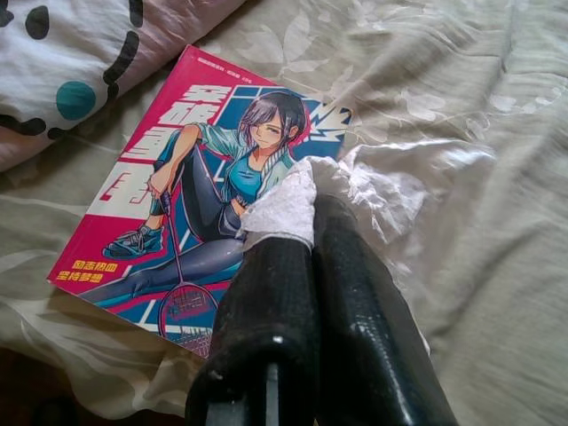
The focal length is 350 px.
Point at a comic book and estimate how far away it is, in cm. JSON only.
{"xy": [153, 255], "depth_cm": 21.4}
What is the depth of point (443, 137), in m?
0.261
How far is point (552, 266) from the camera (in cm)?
24.4
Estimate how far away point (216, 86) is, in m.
0.245
